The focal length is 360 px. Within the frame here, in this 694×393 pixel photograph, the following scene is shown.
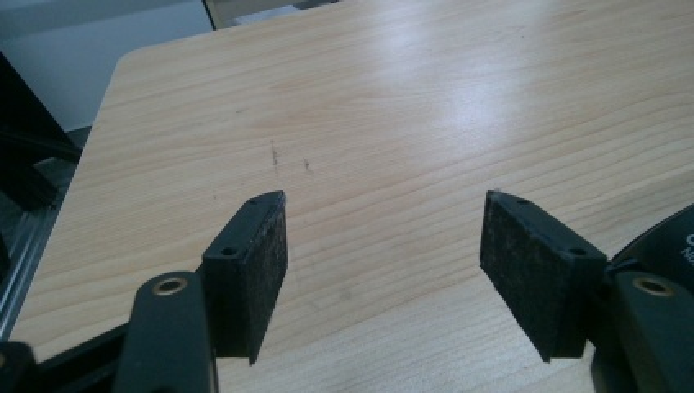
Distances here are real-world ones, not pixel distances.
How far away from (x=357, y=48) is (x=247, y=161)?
181 millimetres

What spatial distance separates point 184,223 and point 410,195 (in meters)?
0.140

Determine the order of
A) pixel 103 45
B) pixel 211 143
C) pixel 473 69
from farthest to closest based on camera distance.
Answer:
1. pixel 103 45
2. pixel 473 69
3. pixel 211 143

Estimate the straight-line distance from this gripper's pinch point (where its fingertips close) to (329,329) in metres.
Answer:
0.075

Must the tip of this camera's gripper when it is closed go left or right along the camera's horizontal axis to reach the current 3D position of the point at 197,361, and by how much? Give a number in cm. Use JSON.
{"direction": "left", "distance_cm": 3.3}

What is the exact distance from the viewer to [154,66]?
0.388m

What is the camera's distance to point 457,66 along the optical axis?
12.27 inches

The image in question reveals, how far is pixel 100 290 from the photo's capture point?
0.193 meters

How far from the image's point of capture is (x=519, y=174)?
0.705 feet

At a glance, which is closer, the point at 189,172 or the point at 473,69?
the point at 189,172

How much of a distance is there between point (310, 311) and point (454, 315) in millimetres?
67

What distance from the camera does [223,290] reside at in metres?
0.074

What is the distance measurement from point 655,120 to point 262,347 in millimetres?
280

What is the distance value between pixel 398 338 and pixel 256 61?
0.314m

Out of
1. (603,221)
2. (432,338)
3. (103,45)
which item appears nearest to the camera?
(432,338)

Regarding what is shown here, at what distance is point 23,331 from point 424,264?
0.681 ft

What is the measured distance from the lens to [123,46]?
1210 mm

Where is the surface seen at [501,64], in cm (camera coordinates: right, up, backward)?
(13.2, 11.3, -30.4)

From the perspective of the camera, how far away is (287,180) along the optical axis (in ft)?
0.773

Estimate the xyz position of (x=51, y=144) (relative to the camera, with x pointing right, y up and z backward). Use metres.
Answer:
(-0.929, 0.160, -1.104)

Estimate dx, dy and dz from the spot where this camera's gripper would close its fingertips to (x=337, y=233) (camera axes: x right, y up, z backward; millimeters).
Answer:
(-15, -14, -87)

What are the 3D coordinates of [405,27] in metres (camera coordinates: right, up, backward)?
(0.062, 0.182, -0.382)

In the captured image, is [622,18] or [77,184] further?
[622,18]

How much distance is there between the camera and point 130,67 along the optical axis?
0.393 meters

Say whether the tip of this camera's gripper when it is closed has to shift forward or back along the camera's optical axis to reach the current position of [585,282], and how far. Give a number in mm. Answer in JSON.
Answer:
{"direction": "back", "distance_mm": 55}

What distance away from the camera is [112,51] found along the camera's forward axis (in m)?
1.210

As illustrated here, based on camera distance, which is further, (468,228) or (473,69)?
(473,69)
